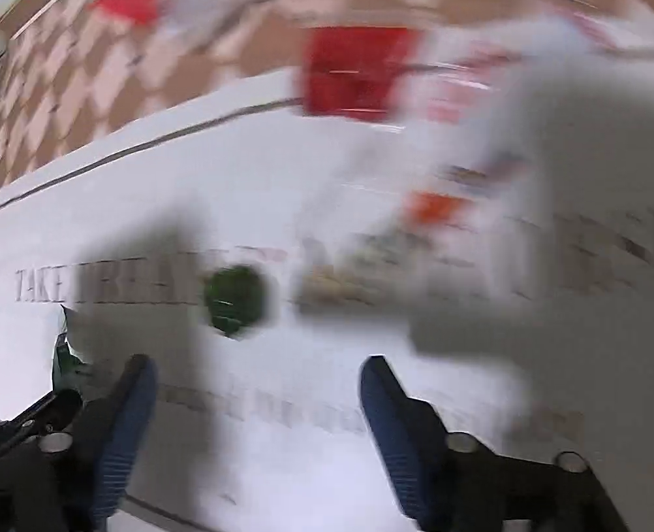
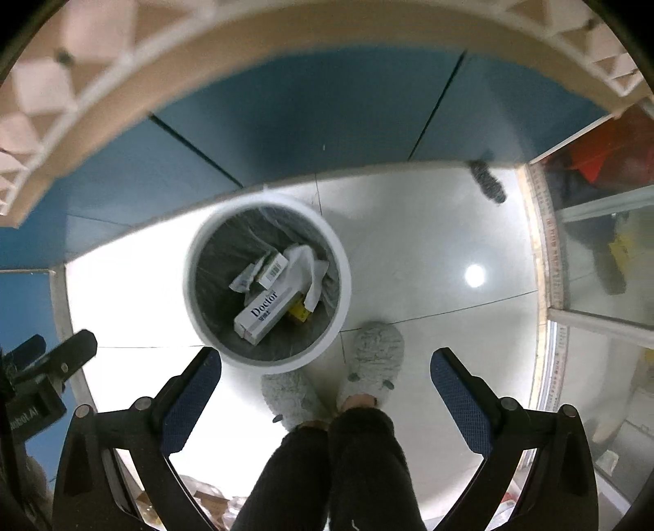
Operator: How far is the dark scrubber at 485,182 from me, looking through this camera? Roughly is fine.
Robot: Estimated at 21 in.
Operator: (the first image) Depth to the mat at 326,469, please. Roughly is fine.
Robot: I'd say 6 in.
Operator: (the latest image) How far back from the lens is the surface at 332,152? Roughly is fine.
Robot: Depth: 16 in.
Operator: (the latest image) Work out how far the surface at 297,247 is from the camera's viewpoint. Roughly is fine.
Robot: Roughly 17 in.
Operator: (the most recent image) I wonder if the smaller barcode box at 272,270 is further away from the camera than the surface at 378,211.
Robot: nope
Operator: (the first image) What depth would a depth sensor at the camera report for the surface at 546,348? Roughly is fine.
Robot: I'd estimate 5 in.
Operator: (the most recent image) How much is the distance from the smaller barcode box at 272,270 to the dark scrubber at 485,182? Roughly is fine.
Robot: Somewhere around 22 in.
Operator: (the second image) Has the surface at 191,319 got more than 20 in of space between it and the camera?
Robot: nope
